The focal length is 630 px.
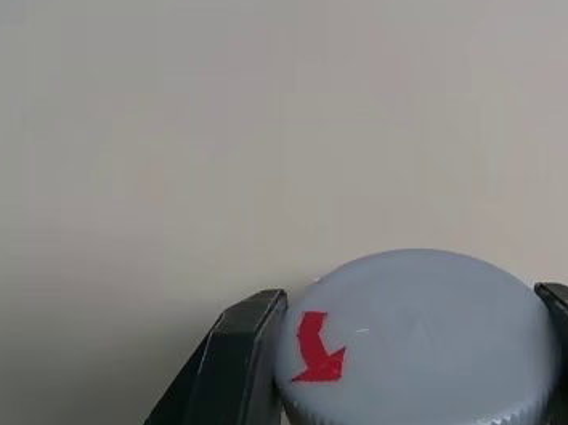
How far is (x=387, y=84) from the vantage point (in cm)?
23.7

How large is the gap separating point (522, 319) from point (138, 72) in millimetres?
186

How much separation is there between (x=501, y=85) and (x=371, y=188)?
0.07 meters

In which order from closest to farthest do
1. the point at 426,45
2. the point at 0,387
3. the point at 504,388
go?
the point at 504,388 < the point at 0,387 < the point at 426,45

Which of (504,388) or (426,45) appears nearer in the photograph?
(504,388)

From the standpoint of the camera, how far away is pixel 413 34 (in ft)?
0.83

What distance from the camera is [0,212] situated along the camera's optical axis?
215 millimetres

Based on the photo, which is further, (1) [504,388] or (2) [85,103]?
(2) [85,103]

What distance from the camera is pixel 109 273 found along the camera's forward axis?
198mm

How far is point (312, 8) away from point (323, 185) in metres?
0.09

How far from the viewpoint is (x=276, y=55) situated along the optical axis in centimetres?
25.0

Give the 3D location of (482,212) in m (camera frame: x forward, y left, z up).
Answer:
(0.199, -0.063, 0.000)

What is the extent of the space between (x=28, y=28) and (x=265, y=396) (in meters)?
0.22

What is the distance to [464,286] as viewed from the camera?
0.368 ft

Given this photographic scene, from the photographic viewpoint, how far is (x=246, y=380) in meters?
0.09

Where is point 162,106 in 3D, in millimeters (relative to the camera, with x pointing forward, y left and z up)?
(237, 43, 37)

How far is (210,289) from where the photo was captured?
0.629ft

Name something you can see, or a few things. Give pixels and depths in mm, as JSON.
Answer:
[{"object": "round grey cap", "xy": [417, 355], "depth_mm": 100}]
